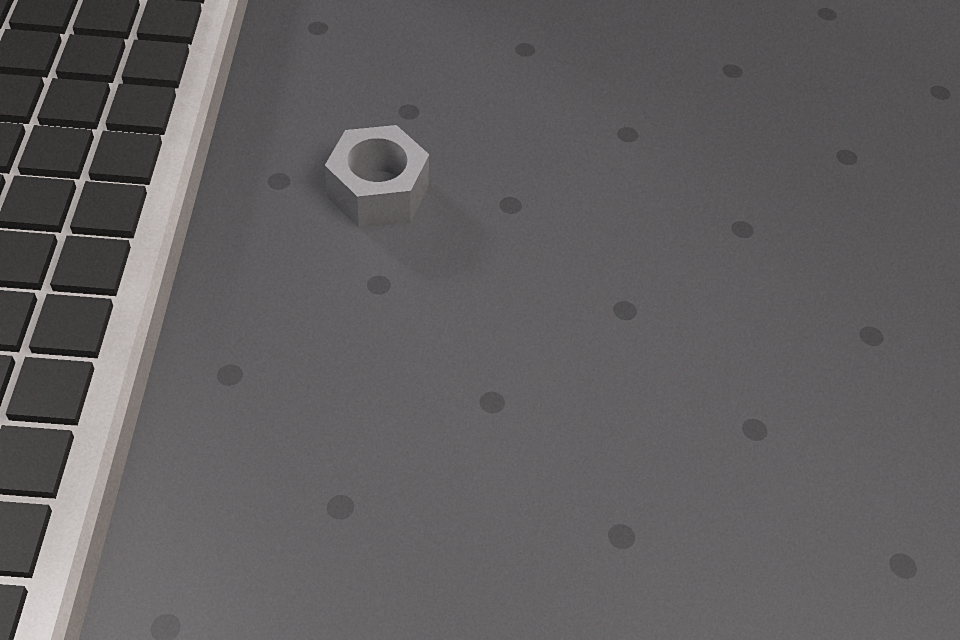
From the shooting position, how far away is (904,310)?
0.33 metres

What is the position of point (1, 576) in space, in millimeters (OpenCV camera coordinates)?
(-102, 55, 250)

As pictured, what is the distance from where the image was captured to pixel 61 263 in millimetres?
297

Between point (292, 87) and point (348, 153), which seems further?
point (292, 87)

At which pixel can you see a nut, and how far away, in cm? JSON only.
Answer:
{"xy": [377, 157], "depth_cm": 34.0}

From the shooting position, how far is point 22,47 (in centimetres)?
34.2

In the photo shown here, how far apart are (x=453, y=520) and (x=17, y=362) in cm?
11.2

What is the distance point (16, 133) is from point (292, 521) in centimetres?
13.7

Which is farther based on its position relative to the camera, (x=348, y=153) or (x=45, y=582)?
(x=348, y=153)

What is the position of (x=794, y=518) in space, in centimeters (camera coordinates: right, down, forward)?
(7.7, 4.9, 28.6)

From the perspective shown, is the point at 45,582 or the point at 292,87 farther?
the point at 292,87

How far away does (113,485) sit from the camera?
273 mm

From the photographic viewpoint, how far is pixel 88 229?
0.30 metres

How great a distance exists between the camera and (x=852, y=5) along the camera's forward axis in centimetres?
40.3

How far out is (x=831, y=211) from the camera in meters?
0.35

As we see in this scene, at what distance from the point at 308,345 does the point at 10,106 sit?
0.11 metres

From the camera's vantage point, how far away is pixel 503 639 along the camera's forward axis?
264 mm

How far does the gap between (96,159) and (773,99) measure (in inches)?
8.15
